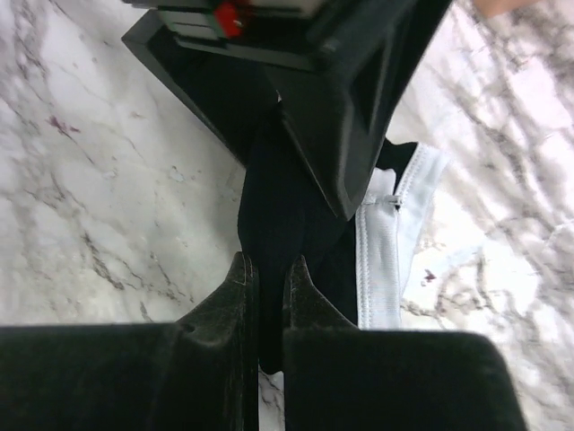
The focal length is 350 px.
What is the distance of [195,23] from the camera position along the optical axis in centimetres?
9.0

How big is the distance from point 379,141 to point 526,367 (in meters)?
0.154

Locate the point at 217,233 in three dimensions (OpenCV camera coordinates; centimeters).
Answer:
(-3.5, 0.8, 17.0)

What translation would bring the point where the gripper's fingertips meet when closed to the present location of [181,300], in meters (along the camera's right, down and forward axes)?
(-0.043, 0.018, 0.010)

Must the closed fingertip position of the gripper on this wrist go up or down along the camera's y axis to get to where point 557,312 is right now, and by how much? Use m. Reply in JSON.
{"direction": "down", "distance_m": 0.035}

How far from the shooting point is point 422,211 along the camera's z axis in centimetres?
17.7

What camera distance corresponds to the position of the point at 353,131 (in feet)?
0.365

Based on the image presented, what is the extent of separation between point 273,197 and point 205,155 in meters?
0.066

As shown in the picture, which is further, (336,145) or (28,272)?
(28,272)

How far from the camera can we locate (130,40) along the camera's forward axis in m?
0.128

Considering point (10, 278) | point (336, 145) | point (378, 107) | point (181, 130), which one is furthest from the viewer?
point (181, 130)

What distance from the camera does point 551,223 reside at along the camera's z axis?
0.704ft

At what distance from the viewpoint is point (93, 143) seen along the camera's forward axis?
0.553ft

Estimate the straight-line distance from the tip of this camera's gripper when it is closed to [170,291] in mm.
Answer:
51

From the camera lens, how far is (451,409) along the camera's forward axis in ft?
0.096

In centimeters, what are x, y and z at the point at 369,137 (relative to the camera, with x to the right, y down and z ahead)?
(2.8, -2.8, 12.3)

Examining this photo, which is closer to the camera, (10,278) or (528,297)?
(10,278)

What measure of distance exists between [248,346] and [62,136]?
0.145 m

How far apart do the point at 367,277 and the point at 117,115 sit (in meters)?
0.143

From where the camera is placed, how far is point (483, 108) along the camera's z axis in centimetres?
22.6

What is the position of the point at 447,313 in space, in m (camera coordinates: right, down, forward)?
(0.084, 0.051, 0.185)

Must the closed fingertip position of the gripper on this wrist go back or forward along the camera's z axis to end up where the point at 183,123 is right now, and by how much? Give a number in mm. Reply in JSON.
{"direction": "forward", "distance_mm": 31}

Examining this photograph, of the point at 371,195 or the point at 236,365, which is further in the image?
the point at 371,195

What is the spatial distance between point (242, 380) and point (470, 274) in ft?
0.526

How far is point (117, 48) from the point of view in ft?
0.600

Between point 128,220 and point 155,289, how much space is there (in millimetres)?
35

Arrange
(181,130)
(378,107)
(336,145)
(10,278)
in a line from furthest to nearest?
1. (181,130)
2. (10,278)
3. (378,107)
4. (336,145)
